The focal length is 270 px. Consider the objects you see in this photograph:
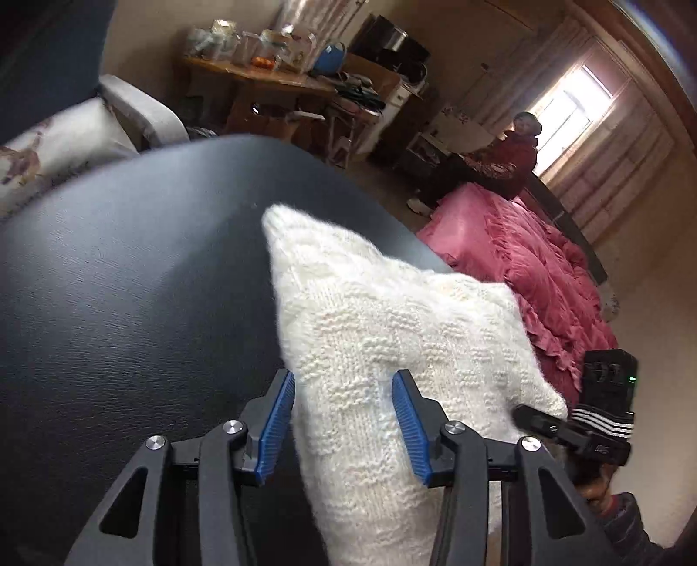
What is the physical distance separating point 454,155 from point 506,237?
1108mm

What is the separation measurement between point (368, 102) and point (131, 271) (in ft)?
4.791

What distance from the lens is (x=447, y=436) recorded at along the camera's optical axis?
61 mm

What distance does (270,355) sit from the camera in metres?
0.185

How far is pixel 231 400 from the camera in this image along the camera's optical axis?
0.505 ft

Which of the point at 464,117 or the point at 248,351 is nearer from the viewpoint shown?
the point at 248,351

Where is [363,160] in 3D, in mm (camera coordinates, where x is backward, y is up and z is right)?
(-1873, 1089, 156)

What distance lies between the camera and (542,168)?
1.659 metres

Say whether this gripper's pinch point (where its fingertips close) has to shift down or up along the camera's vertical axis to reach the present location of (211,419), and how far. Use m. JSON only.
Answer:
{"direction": "down", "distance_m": 0.039}

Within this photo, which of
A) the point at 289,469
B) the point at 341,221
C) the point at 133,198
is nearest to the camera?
the point at 289,469

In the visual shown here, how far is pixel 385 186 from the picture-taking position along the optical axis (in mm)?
1759

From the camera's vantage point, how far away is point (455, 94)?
64.26 inches

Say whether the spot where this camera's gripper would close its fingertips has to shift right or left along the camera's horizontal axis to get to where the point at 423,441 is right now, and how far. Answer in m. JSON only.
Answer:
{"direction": "right", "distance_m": 0.022}

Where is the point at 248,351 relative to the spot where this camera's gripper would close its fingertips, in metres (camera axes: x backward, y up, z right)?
(-0.047, -0.001, -0.067)

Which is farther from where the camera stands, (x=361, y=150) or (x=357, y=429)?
(x=361, y=150)

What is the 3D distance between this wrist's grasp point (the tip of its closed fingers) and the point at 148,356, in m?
0.128

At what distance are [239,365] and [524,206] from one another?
85.09 inches

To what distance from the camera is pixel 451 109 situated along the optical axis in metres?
1.714

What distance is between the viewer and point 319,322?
4.59 inches

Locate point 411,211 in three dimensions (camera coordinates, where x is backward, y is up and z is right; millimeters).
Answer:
(-1711, 607, 460)

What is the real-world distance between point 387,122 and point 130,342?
79.68 inches

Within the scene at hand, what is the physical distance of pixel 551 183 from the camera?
5.480 feet

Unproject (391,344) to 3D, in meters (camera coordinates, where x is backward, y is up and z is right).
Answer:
(-0.119, -0.020, 0.022)

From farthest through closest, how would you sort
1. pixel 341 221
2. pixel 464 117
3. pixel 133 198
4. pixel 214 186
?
1. pixel 464 117
2. pixel 341 221
3. pixel 214 186
4. pixel 133 198

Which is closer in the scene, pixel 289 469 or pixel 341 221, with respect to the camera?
pixel 289 469

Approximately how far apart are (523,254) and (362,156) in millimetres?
1495

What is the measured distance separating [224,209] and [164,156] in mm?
130
